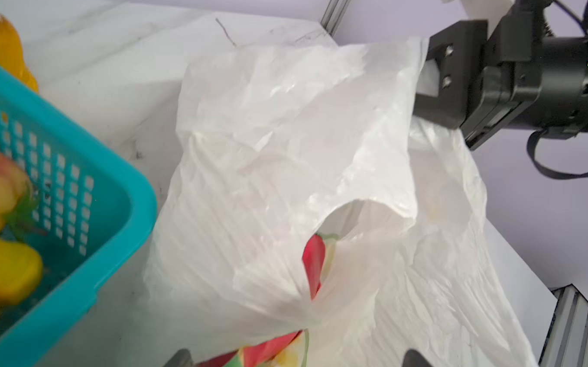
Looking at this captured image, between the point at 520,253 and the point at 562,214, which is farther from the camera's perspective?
the point at 520,253

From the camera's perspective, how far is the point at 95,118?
316 millimetres

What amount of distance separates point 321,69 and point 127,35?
1.139 ft

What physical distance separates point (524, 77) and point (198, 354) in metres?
0.24

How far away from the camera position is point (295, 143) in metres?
0.16

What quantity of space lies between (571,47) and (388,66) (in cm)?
11.0

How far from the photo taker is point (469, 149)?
22.2 cm

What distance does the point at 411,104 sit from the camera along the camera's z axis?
0.19 m

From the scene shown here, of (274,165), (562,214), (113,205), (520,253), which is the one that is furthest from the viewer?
(520,253)

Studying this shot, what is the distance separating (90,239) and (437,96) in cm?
26.2

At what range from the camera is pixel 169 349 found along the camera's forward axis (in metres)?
0.17

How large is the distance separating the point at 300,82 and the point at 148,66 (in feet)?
0.97

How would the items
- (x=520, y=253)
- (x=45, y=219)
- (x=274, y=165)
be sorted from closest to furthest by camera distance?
(x=274, y=165), (x=45, y=219), (x=520, y=253)

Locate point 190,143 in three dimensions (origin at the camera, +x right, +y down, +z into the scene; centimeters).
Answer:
(-5.8, -2.0, 16.7)

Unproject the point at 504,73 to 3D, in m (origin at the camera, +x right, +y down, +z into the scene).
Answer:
(0.121, -0.059, 0.168)

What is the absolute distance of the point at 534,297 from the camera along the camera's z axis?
452mm

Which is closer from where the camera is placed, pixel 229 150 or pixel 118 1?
pixel 229 150

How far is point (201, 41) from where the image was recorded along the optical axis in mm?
472

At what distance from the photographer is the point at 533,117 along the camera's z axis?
19.0cm

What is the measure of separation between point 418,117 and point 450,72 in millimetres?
34

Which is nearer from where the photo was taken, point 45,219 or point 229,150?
point 229,150

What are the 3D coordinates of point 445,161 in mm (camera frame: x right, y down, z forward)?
(109, -15, 210)

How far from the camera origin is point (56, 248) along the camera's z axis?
0.744 ft
